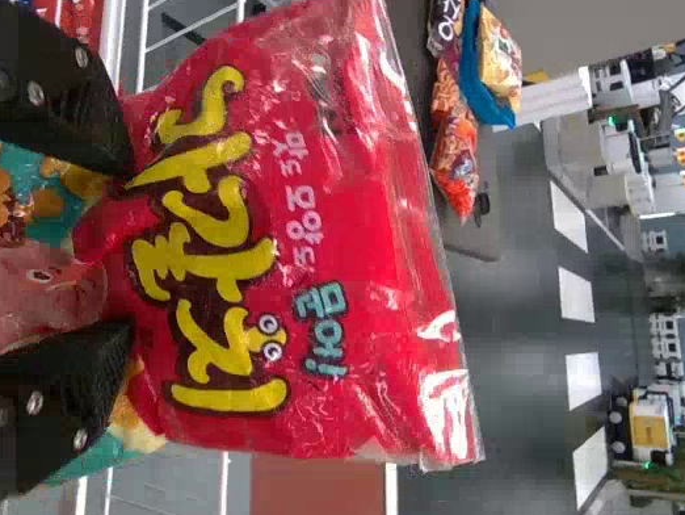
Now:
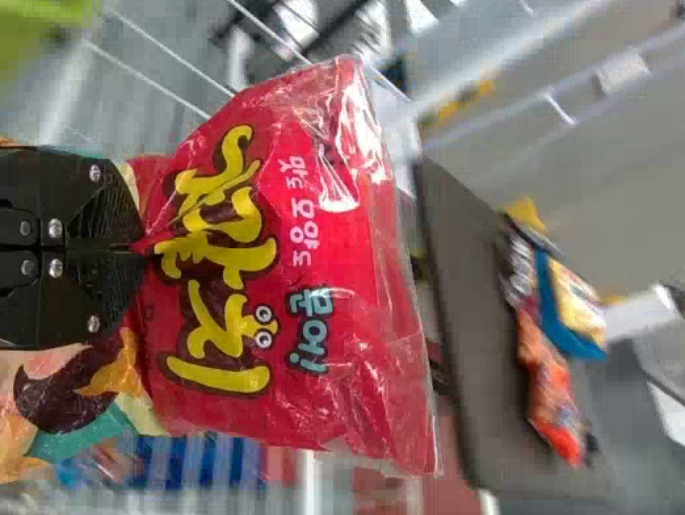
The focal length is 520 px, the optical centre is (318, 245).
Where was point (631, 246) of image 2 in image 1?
[569, 14]
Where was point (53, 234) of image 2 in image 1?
moved
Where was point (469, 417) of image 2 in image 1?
hidden
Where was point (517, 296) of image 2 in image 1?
[441, 44]
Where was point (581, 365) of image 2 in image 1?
[492, 135]
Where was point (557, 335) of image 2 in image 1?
[472, 93]
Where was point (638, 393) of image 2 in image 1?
[538, 188]
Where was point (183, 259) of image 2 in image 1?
moved
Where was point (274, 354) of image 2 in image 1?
moved
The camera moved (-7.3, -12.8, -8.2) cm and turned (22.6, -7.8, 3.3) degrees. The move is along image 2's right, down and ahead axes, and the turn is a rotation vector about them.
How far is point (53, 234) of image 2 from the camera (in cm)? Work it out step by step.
In image 1: it moved, so can't triangulate
Depth by eye ≈ 13.7 cm
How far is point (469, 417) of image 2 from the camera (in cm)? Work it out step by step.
In image 1: hidden, so can't triangulate
Depth by eye ≈ 94.1 cm
